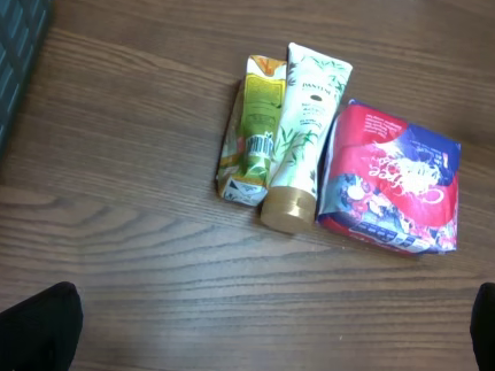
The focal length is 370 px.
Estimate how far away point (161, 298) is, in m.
0.32
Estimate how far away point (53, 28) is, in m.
0.36
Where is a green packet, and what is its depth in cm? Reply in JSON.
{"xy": [249, 140], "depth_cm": 31.6}
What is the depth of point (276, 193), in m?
0.33
